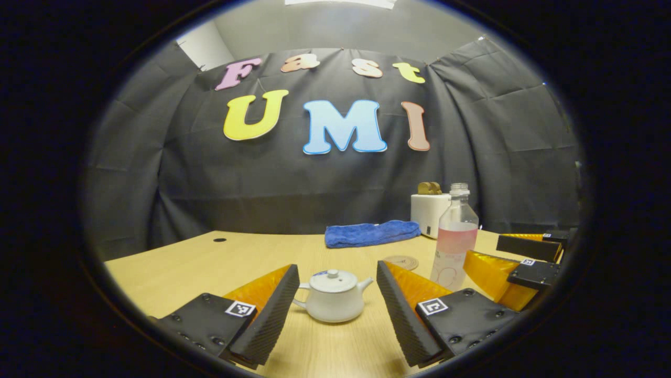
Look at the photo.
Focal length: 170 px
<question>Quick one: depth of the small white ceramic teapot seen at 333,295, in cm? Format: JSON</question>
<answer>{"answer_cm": 16.4}</answer>
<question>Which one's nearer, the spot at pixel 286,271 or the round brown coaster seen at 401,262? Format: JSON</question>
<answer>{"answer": "spot at pixel 286,271"}</answer>
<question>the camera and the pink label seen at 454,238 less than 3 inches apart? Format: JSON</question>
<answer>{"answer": false}</answer>
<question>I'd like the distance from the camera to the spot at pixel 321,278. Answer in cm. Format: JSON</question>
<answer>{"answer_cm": 19.1}</answer>
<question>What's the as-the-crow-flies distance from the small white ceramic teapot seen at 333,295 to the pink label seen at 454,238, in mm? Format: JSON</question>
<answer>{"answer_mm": 176}</answer>
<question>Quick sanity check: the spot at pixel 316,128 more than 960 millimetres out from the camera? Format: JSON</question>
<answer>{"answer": false}</answer>
